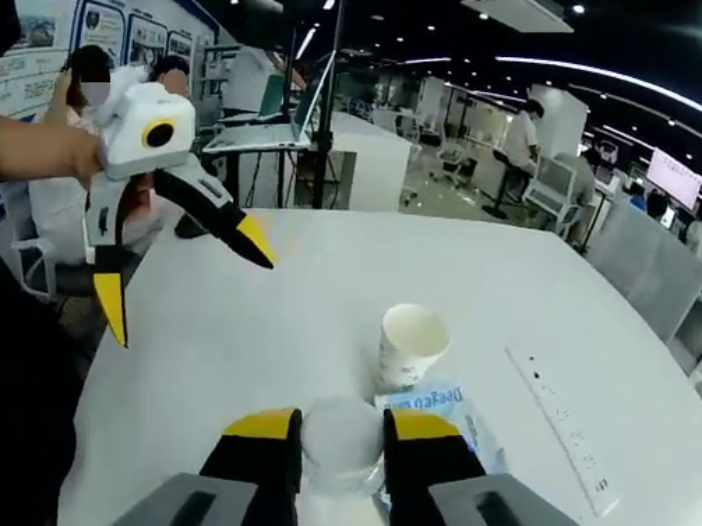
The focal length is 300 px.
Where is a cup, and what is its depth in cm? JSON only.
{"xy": [415, 336], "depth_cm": 28.0}
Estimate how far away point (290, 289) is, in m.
0.449
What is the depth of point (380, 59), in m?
4.345
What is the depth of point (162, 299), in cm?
39.2
